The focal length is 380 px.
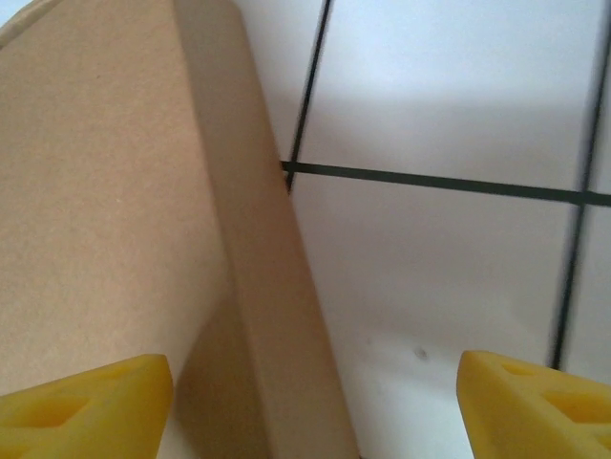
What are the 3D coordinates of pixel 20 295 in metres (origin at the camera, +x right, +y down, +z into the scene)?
(-0.098, 0.021, 0.128)

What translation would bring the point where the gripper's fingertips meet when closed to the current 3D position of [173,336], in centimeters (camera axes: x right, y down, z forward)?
(-3.7, -0.7, 0.7)

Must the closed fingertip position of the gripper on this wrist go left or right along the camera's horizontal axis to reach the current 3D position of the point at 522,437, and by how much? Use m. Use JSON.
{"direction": "right", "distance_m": 0.036}

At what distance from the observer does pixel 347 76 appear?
0.151 m

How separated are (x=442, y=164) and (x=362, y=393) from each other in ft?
0.278

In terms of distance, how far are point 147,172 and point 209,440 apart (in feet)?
0.247

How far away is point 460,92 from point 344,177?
5.1cm

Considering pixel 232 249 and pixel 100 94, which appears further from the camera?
pixel 100 94

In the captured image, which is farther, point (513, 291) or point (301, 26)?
point (301, 26)

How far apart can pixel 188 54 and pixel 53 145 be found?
0.060 metres

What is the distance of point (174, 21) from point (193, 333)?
0.094m

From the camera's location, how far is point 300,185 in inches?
6.00

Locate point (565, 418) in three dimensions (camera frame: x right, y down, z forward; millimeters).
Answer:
(42, 30, 60)

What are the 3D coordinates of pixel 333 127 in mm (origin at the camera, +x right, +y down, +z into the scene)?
(11, -42, 150)

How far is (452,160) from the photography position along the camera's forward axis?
13.1 centimetres

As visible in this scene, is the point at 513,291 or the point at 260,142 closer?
the point at 513,291

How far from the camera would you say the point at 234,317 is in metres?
0.094

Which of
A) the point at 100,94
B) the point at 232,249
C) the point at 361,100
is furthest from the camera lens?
the point at 361,100

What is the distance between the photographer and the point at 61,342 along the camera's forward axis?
0.118 meters

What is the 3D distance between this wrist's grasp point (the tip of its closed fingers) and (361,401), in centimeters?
4.9

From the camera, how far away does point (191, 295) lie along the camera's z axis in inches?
3.93

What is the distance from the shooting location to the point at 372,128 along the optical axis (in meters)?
0.144

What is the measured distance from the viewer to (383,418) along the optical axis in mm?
128

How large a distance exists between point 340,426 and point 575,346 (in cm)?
7.5

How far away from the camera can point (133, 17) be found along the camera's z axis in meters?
0.124

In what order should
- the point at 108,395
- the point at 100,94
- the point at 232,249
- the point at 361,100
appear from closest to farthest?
the point at 108,395
the point at 232,249
the point at 100,94
the point at 361,100

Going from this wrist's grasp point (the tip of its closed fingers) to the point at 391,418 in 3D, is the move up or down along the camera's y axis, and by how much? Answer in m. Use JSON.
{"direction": "down", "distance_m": 0.028}
